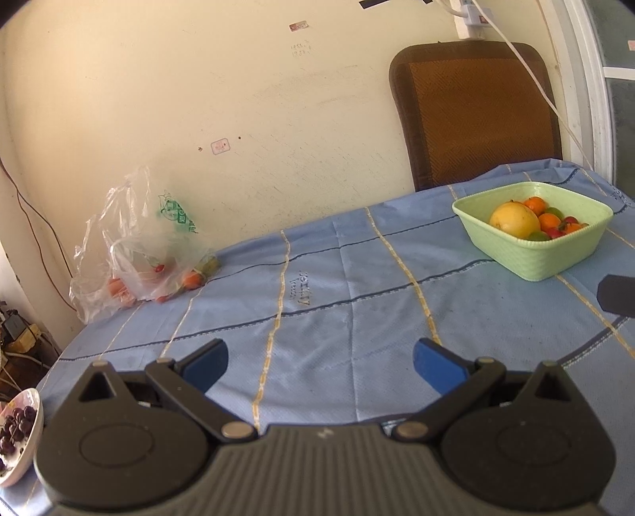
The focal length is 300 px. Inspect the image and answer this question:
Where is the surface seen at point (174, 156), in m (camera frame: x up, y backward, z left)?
(0.223, -0.482, 0.288)

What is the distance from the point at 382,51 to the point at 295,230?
37.2 cm

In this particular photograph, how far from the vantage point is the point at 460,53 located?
14.85 inches

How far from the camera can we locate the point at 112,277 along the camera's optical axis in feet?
1.604

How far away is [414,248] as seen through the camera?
387 mm

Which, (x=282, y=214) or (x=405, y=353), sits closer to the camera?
(x=405, y=353)

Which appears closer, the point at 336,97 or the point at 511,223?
the point at 511,223

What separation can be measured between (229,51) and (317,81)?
0.173 m

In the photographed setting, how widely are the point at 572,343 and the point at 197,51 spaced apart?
66.9 centimetres

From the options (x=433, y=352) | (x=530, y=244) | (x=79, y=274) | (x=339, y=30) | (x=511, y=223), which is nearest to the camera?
(x=433, y=352)

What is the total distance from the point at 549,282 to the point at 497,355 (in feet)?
0.389

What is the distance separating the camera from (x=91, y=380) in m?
0.067

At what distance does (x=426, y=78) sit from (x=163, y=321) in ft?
1.943

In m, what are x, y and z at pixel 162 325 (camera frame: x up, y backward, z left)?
(-0.080, -0.398, 0.248)

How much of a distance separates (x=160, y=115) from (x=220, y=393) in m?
0.501

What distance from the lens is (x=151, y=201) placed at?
1.543 ft

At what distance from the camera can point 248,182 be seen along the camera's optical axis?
1.706 feet

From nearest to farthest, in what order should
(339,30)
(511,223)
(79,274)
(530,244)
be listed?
(530,244), (511,223), (339,30), (79,274)

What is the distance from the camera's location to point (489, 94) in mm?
418

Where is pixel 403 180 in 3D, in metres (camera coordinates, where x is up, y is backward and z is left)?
(0.175, -0.525, -0.148)

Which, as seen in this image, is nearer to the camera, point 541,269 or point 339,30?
point 541,269

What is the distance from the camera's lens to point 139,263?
416 mm

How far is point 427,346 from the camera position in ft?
0.401
